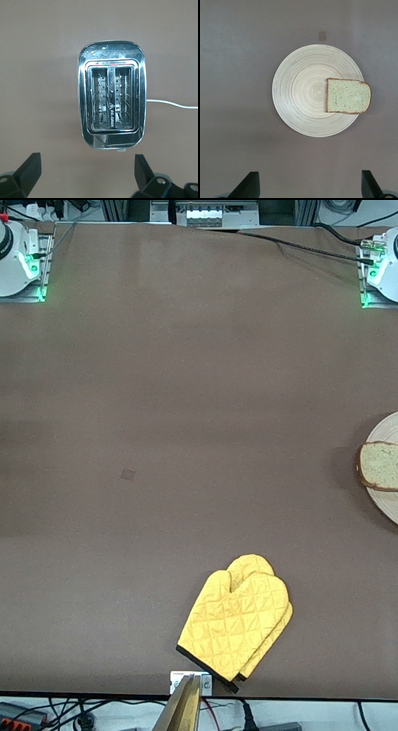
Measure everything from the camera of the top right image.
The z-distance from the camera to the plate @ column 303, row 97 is 59.8 cm.
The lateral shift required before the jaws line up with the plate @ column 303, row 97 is 5.4 cm to the left.
